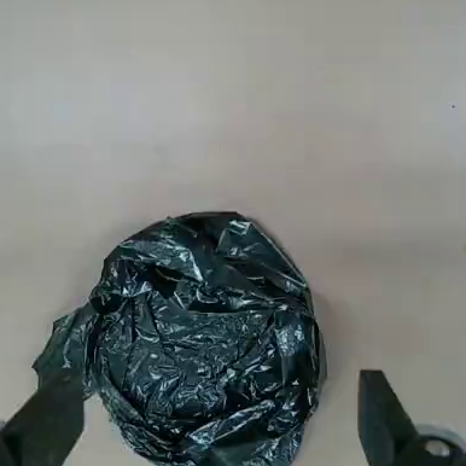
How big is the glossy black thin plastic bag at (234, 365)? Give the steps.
Real size ~ 32.9 cm
Edge pixels: (102, 268), (307, 420)
Size in the image = sqrt((307 - 102)**2 + (420 - 268)**2) = 255 px
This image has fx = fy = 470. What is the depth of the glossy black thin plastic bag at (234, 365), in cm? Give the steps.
Distance = focal length * real size / size in the image = 470 * 32.9 / 255 = 60.6 cm
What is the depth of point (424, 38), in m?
0.57
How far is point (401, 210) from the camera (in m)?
0.61
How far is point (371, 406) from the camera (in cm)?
12.3
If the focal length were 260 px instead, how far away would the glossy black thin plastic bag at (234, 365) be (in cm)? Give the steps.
Distance = focal length * real size / size in the image = 260 * 32.9 / 255 = 33.5 cm
